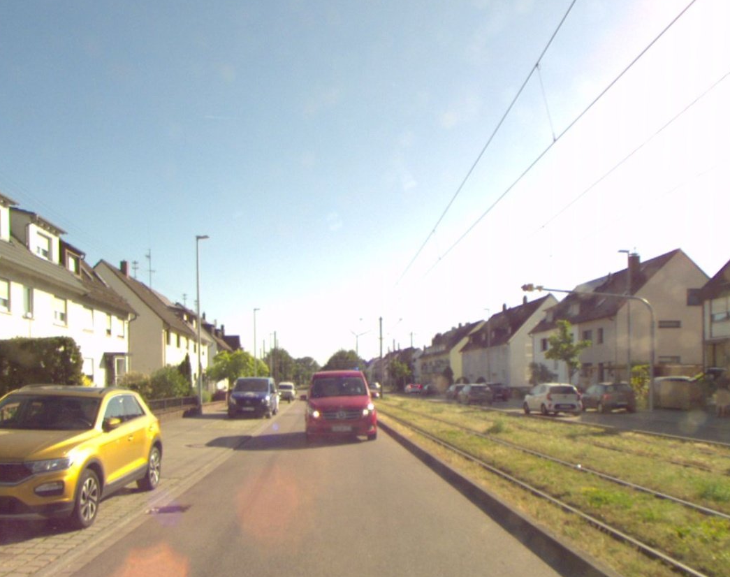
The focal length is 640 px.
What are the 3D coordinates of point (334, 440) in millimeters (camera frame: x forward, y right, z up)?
(17443, -943, -4315)

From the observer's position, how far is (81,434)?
299 inches

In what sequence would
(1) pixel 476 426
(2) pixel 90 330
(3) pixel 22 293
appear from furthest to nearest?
(2) pixel 90 330
(3) pixel 22 293
(1) pixel 476 426

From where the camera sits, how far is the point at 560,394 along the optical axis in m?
27.0

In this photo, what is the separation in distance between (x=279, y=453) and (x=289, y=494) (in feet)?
18.9

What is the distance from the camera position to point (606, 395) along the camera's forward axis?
2984 centimetres

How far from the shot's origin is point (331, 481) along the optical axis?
34.4ft

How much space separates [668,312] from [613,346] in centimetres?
466

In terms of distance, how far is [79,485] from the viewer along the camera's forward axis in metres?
6.60

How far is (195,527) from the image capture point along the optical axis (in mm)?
7233

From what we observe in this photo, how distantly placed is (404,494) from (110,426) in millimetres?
4129

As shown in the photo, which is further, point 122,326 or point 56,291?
point 122,326

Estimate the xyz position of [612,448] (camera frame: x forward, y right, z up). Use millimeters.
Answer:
(14387, 5541, -3686)

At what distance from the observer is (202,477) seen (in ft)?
37.1

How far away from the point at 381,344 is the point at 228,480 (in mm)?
44465

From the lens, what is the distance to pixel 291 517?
7633 mm

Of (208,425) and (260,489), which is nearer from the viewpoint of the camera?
(260,489)

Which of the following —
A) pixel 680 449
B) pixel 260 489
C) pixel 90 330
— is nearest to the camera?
pixel 260 489

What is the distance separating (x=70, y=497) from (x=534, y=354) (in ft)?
214

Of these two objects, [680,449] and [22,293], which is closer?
[680,449]

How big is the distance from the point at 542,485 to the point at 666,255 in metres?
47.8

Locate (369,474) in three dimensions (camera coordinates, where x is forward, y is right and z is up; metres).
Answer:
(10.68, 0.03, -3.25)

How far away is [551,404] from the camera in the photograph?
27.5 m
